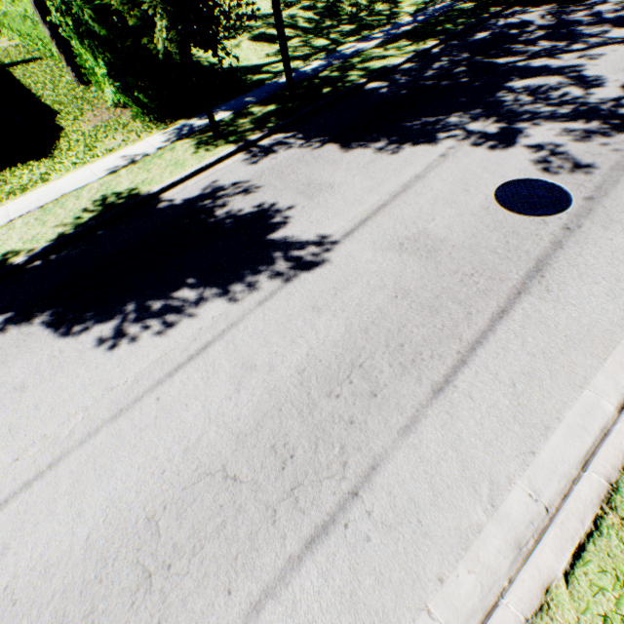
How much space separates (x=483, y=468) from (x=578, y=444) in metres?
0.97

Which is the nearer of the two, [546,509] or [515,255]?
[546,509]

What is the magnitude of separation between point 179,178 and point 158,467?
21.5 ft

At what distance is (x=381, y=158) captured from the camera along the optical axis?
22.4 feet

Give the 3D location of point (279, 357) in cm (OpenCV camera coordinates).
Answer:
(-44, 61, 419)

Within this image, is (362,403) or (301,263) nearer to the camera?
(362,403)

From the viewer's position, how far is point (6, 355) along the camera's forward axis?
501 centimetres

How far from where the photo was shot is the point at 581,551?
2525mm

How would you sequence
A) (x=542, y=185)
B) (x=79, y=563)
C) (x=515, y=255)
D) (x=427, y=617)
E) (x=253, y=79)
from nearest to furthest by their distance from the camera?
(x=427, y=617)
(x=79, y=563)
(x=515, y=255)
(x=542, y=185)
(x=253, y=79)

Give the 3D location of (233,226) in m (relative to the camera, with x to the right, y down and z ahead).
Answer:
(-1.55, -1.69, 6.17)

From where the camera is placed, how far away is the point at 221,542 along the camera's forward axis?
304cm

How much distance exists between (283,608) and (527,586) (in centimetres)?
200

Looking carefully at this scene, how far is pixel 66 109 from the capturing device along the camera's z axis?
11.4 m

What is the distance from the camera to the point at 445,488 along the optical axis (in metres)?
3.02

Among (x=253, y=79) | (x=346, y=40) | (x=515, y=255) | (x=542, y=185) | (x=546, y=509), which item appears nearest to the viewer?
(x=546, y=509)

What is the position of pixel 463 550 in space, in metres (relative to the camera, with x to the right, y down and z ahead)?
(1.33, 2.09, 2.73)

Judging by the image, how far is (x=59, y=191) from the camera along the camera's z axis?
8.17 metres

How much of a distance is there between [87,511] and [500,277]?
19.2ft

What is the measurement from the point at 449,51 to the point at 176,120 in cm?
921

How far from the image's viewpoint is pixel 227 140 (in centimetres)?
843

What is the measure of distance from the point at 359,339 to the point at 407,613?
2647 mm

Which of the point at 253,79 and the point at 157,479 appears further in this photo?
the point at 253,79

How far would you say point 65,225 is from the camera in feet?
23.1
